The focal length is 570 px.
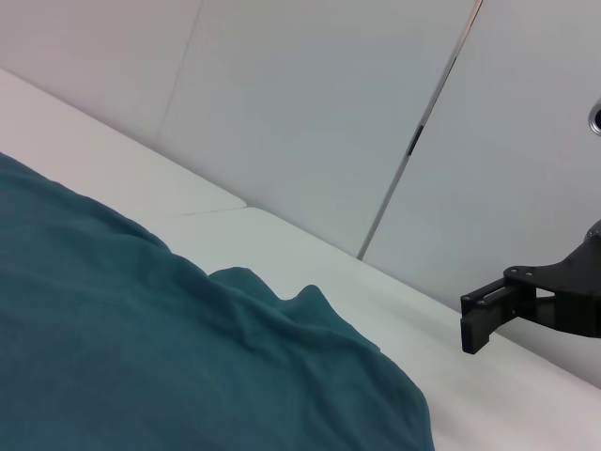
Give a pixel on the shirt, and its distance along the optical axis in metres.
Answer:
[140, 347], 0.380 metres

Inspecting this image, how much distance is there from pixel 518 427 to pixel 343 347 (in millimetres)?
185

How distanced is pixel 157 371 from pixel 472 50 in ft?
1.90

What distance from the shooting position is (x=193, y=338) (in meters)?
0.41

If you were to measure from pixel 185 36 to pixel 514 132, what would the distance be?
0.51 meters

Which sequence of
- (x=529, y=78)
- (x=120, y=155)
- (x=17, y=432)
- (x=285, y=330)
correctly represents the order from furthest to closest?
(x=120, y=155) > (x=529, y=78) > (x=285, y=330) > (x=17, y=432)

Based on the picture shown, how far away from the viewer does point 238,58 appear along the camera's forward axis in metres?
0.86

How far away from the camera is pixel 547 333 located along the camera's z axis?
730mm

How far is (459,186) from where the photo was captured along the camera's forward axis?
2.488 ft

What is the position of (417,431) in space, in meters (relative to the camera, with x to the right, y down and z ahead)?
(0.090, 0.147, 0.420)

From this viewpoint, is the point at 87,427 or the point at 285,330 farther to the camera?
the point at 285,330

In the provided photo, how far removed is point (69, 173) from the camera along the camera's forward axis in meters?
0.67

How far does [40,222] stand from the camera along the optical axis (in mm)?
499

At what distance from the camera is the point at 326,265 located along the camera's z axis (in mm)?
723

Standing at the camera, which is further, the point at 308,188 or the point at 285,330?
the point at 308,188

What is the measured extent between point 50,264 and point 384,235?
0.48m

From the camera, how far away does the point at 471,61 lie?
73.6cm

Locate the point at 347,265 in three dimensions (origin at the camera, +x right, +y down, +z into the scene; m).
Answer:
(0.072, 0.048, 0.760)
